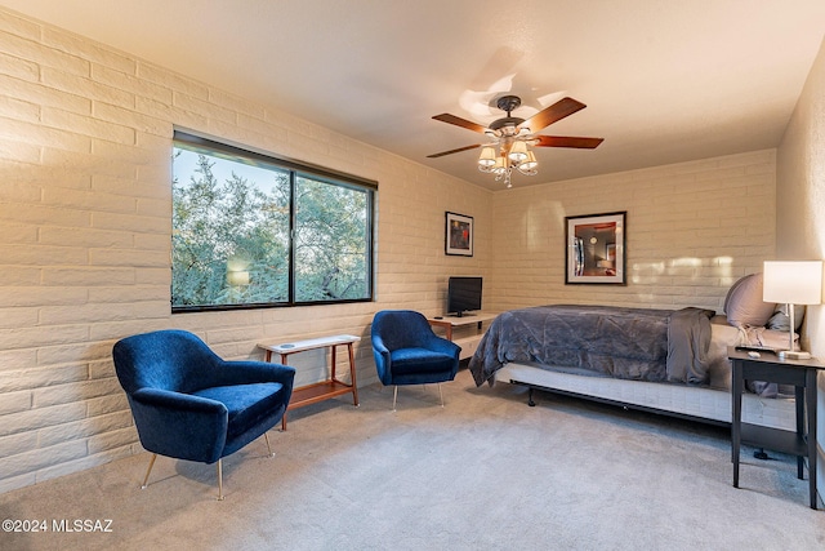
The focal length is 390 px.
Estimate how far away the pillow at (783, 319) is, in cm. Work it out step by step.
Edges: (768, 319), (803, 319)
Physical size ≈ 26.6 cm
Size in the image = 803 - 768 = 35 px
Distance from the camera = focal length * physical size / size in the image = 390 * 26.6 / 35 = 296.4 cm
